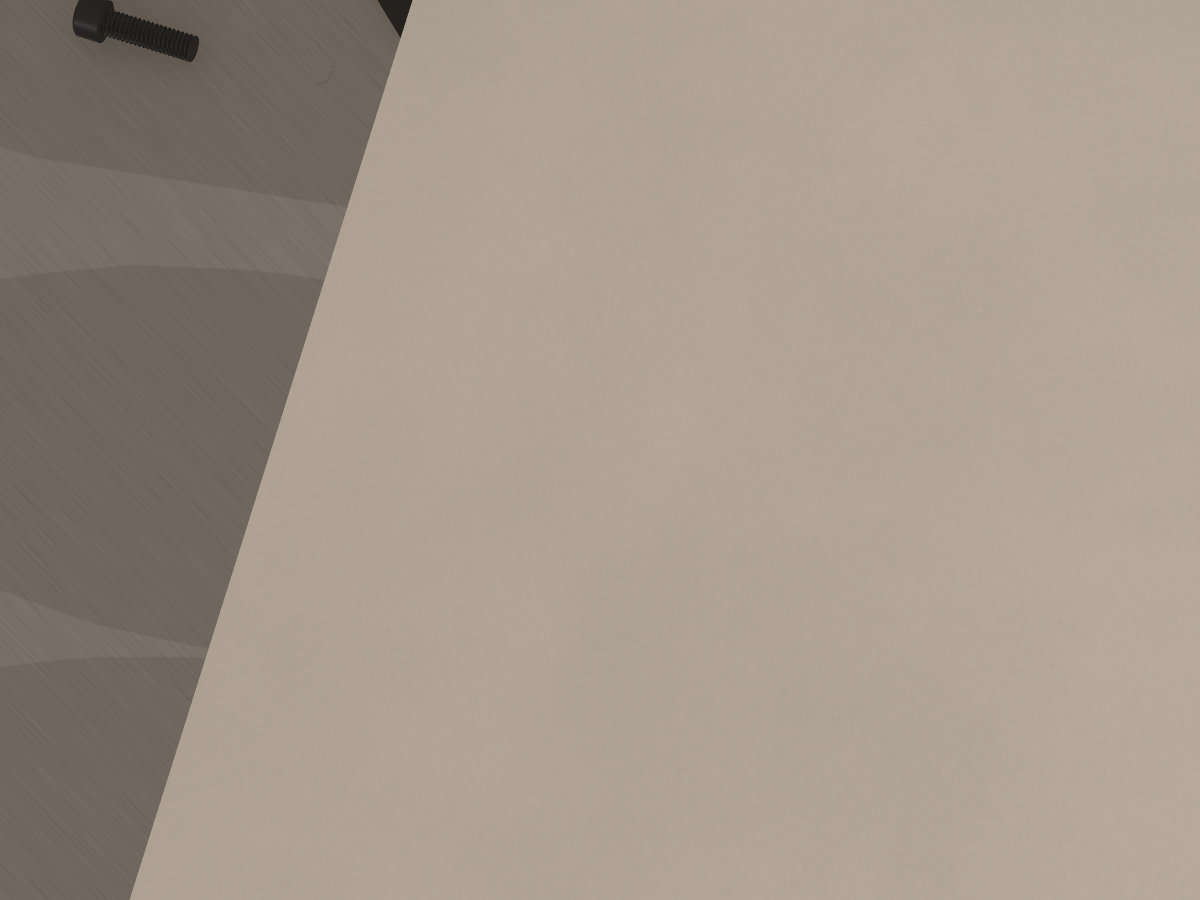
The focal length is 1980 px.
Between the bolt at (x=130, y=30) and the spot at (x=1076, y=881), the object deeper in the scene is the bolt at (x=130, y=30).
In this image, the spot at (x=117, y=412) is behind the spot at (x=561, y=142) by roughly 17 cm.
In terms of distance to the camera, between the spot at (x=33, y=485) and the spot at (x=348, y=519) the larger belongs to the spot at (x=33, y=485).
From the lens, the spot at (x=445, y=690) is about 25 cm away.
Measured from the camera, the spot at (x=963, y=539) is 25 cm away.
